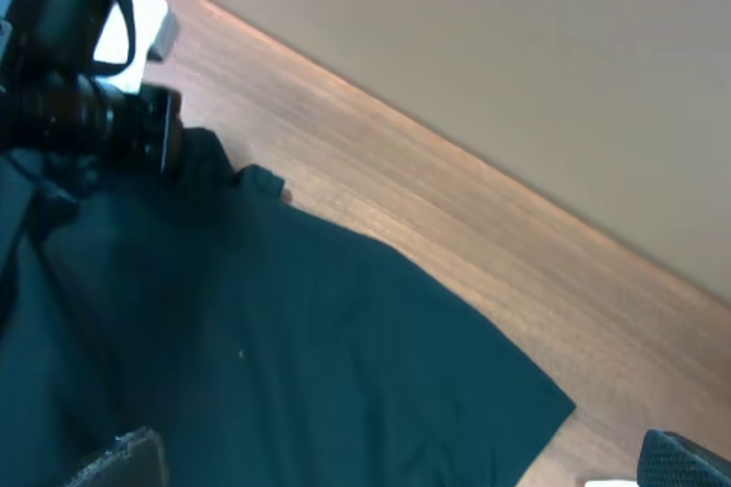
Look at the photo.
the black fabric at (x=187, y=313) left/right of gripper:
left
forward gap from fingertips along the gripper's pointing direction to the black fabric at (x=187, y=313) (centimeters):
29
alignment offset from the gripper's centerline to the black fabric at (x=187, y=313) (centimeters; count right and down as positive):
[-19, 13]
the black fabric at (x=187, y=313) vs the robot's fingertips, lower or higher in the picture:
higher
